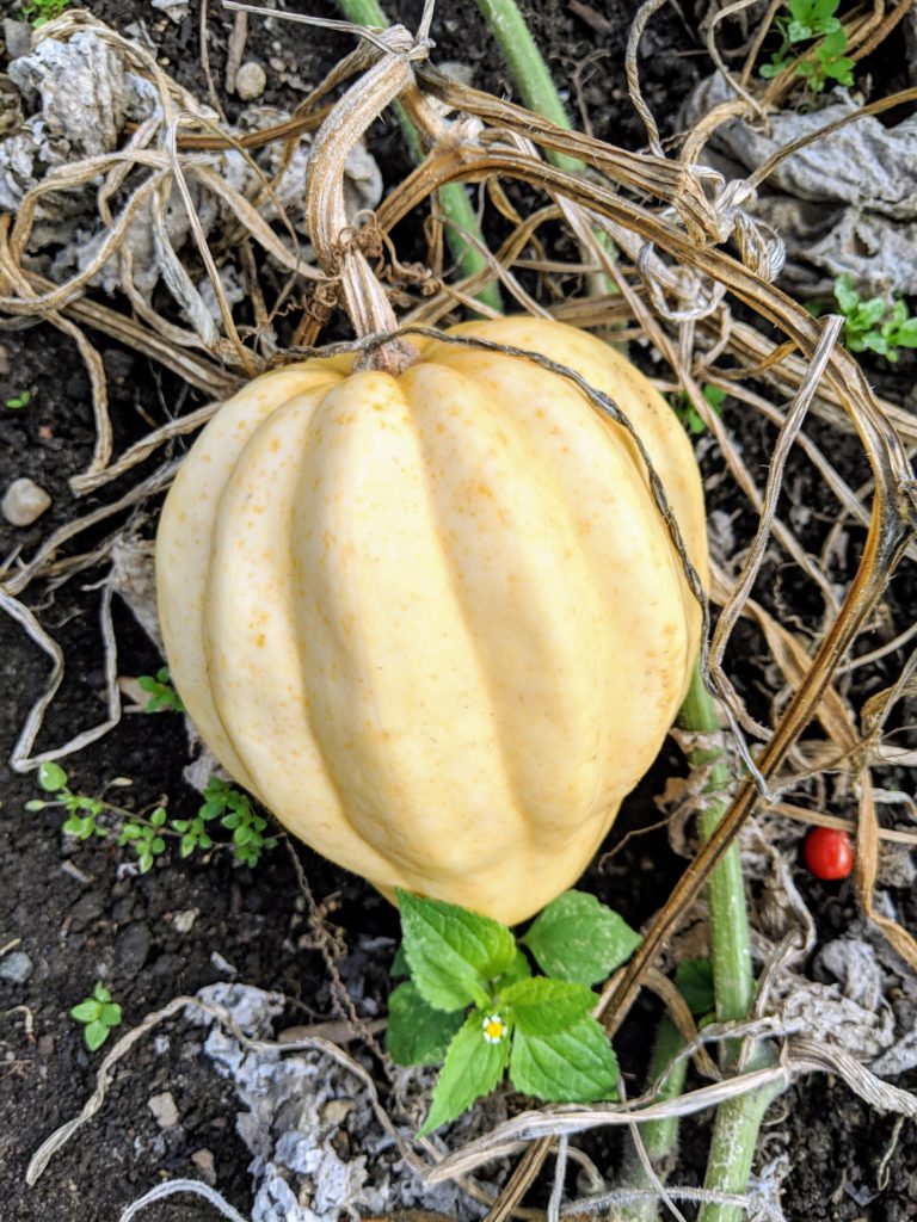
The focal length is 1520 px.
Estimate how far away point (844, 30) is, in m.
0.454
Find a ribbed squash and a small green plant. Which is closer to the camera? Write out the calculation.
Ribbed squash: pixel (436, 608), depth ≈ 34.0 cm
Small green plant: pixel (506, 1001), depth ≈ 39.6 cm
Depths: 34.0 < 39.6
Closer: ribbed squash
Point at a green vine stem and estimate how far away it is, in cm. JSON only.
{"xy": [726, 870], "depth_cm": 42.6}
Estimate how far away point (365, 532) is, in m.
0.336
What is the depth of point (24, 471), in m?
0.439
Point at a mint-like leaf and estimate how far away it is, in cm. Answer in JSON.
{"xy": [466, 1072], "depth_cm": 38.3}
